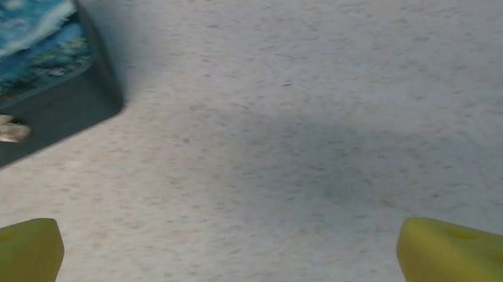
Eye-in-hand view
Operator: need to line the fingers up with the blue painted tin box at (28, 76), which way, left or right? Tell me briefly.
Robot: Pretty sure it's left.
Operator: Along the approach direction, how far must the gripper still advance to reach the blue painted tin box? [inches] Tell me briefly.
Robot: The blue painted tin box: 6.7 in.
